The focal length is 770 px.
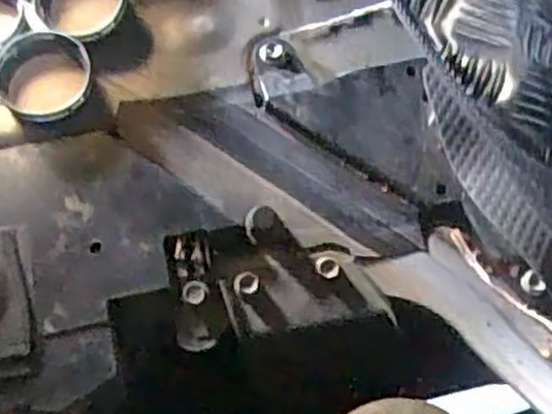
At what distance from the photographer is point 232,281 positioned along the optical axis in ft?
1.26

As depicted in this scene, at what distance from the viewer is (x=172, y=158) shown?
404mm

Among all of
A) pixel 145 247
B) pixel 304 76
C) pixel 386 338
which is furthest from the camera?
pixel 386 338

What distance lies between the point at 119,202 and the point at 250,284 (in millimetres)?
78

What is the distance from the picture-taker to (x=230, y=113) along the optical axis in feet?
1.37

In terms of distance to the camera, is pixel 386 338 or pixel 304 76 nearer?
pixel 304 76

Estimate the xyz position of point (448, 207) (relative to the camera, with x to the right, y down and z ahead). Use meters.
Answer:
(0.089, 0.000, 0.406)

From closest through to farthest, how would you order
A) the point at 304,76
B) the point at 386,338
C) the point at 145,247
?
the point at 145,247, the point at 304,76, the point at 386,338

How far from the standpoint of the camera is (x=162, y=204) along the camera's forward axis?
15.44 inches

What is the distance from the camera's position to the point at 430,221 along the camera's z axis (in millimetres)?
404

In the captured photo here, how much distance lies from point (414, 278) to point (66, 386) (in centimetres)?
17.6

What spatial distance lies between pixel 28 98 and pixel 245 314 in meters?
0.17

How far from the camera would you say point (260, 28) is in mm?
443

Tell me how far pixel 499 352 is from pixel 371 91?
0.481 ft

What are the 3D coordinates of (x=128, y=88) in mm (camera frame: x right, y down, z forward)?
(-82, -66, 424)

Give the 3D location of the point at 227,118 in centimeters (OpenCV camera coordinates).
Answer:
(-2.6, -4.8, 41.7)

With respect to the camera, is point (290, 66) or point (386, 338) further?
point (386, 338)

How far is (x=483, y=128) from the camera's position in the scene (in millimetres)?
397

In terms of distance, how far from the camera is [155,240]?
384mm

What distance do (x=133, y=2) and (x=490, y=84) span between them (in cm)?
20.5

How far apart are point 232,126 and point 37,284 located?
12.9 cm

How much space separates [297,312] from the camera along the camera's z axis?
0.38 m
